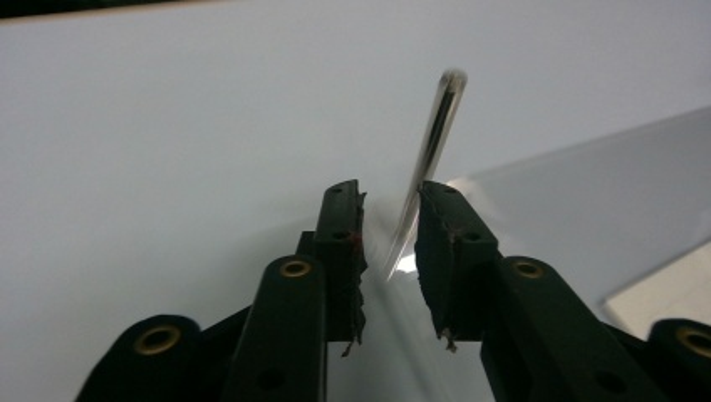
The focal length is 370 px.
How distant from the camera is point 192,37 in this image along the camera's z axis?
21.2cm

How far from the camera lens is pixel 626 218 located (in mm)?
155

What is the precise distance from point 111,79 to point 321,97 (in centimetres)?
10.8

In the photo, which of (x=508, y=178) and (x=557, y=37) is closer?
(x=508, y=178)

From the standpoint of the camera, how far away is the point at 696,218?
158mm

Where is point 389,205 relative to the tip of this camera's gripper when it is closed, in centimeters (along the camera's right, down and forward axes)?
(0.5, -0.6, 3.8)

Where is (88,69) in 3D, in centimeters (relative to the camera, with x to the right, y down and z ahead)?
(-14.0, -6.9, 18.9)

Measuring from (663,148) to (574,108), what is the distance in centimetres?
4.6

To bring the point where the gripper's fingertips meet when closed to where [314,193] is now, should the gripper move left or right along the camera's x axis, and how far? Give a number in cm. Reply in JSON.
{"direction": "left", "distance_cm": 2.7}

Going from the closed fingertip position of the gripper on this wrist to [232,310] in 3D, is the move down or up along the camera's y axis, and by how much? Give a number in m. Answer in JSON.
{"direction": "down", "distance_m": 0.029}

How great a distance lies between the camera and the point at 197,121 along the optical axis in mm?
173

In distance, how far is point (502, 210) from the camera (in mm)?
154

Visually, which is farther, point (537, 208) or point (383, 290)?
point (537, 208)

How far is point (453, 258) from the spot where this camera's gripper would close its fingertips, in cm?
4.0

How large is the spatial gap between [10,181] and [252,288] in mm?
111

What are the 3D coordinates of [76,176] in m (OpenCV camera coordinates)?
(-0.115, -0.010, 0.149)

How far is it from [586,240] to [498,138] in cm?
6.1

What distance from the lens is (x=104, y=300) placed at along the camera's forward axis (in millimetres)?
120

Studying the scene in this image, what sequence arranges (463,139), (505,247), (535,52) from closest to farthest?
(505,247) → (463,139) → (535,52)

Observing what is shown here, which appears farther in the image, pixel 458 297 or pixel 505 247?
pixel 505 247

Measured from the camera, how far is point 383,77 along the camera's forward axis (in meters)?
0.202

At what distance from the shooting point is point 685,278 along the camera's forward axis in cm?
14.0

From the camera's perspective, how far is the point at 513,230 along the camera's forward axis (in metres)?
0.148

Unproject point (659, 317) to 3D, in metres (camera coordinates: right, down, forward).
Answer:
(0.110, 0.042, 0.130)

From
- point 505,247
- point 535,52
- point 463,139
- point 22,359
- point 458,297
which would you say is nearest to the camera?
point 458,297

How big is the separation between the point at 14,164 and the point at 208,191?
83 mm

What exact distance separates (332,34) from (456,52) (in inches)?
3.03
